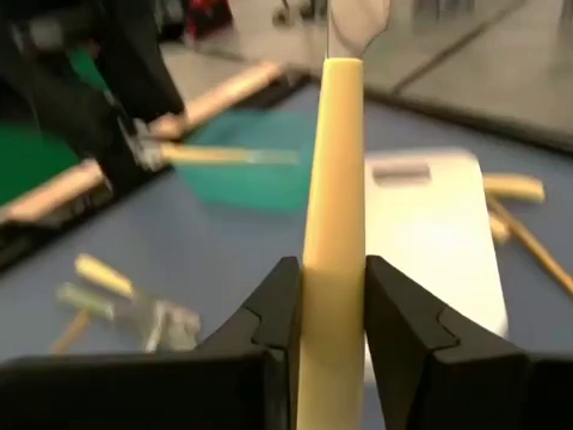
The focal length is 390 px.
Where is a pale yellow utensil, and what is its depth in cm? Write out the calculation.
Position in the image: (332, 179)
Edges: (305, 243), (364, 244)
Span in the image = sqrt((364 - 305)^2 + (244 - 243)^2) = 59 px
Physical span ≈ 1.6 cm
Depth = focal length * physical span / span in the image = 390 * 1.6 / 59 = 10.6 cm
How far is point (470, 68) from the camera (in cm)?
233.5
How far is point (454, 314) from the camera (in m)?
0.070
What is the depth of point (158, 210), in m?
0.563
